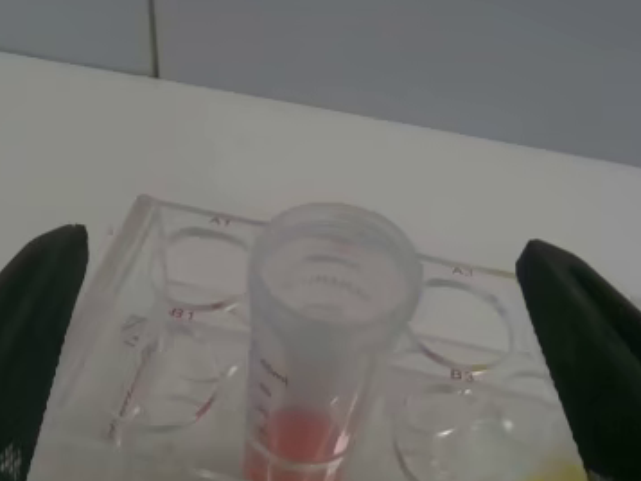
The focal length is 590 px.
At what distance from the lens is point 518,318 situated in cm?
26.2

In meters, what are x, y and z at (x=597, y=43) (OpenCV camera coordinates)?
(0.136, -0.097, 0.313)

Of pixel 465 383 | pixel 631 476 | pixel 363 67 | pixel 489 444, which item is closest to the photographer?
pixel 631 476

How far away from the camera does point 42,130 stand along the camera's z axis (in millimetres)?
316

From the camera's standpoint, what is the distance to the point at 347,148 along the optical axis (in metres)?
0.343

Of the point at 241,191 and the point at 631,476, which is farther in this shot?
the point at 241,191

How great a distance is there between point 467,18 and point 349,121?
0.276 ft

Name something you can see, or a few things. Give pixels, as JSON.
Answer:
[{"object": "clear rack", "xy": [169, 332]}, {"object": "red-pigment test tube", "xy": [302, 379]}]

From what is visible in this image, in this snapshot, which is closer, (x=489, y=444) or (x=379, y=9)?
(x=489, y=444)

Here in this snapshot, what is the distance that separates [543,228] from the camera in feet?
1.016

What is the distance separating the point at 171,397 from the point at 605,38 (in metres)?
0.271

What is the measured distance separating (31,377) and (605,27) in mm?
313

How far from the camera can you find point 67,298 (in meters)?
0.103

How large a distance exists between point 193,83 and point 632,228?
255mm

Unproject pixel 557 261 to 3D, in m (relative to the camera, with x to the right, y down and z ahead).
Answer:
(0.043, 0.004, 0.114)

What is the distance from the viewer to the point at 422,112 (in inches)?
13.74

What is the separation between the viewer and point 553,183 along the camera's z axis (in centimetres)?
33.8

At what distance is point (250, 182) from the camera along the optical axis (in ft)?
1.022
